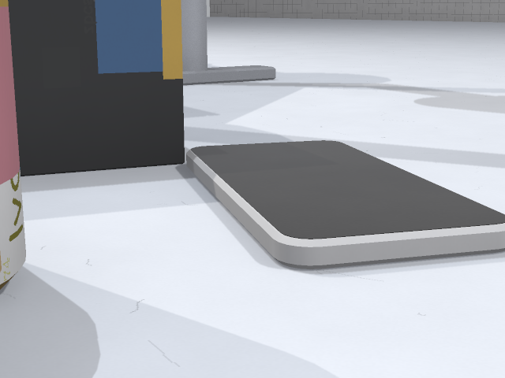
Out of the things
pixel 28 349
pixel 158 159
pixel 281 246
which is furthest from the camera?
pixel 158 159

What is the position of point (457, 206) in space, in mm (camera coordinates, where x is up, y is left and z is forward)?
(-5, -61, 235)

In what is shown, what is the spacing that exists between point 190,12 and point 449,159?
1.249 feet

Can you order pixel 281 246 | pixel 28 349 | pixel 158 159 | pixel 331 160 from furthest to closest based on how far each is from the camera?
pixel 158 159
pixel 331 160
pixel 281 246
pixel 28 349

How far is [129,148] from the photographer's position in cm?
33.1

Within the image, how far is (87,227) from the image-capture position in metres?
0.244

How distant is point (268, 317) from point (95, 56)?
17.9 centimetres

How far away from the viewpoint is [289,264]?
0.205 m

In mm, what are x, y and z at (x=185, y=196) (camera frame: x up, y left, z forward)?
(-3, 24, 284)

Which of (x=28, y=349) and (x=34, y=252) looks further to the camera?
(x=34, y=252)

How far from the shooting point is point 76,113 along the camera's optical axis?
0.320 metres

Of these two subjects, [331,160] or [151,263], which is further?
[331,160]

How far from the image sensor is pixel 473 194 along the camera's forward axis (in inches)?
11.25

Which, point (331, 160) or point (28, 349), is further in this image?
point (331, 160)

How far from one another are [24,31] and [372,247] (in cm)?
17.4

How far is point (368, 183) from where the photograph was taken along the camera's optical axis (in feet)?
0.875

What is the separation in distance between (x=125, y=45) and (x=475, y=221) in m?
0.168

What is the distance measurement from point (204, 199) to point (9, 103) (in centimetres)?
11.0

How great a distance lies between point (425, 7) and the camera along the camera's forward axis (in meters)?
3.581

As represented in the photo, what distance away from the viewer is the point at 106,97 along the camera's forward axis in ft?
1.059

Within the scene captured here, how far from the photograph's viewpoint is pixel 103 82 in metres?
0.321

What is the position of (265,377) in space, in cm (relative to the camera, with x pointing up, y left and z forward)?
(-3.5, -0.2, 14.5)

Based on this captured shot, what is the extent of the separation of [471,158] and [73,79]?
6.94 inches
